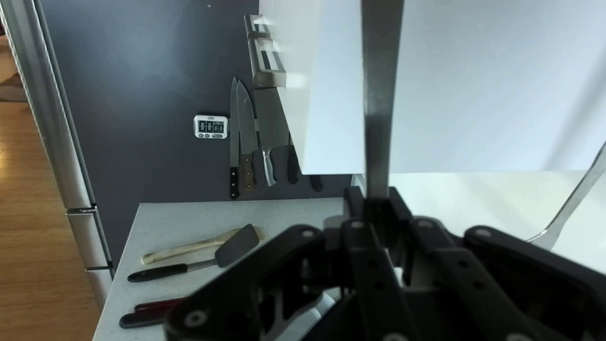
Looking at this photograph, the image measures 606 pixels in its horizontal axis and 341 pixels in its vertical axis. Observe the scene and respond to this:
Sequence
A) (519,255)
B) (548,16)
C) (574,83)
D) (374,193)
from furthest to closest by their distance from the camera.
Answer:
1. (574,83)
2. (548,16)
3. (374,193)
4. (519,255)

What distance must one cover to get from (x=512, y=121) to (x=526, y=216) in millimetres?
224

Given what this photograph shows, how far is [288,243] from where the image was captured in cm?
11.4

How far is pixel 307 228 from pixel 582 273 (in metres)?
0.08

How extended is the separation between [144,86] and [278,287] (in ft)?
2.95

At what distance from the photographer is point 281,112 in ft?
3.09

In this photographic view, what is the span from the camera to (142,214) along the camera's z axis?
3.211ft

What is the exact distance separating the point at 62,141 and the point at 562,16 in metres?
1.07

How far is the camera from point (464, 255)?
0.332 ft

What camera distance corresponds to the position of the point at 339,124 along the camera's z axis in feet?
0.91

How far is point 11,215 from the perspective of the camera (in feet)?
6.61

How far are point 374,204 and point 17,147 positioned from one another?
3.32 meters

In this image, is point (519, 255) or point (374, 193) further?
point (374, 193)

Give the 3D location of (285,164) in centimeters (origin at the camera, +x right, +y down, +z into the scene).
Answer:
(-6.1, -2.3, 102.7)

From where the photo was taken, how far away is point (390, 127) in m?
0.13

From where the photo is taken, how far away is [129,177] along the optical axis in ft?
3.27

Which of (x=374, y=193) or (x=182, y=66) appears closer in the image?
(x=374, y=193)

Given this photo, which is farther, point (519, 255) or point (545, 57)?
point (545, 57)

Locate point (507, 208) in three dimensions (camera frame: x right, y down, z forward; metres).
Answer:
(0.286, 0.052, 0.494)

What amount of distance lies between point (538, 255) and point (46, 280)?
6.798 feet

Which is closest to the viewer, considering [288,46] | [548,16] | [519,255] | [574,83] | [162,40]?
[519,255]

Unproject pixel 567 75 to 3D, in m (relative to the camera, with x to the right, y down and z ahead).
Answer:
(0.212, -0.078, 0.282)

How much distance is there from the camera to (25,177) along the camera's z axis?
7.615 ft
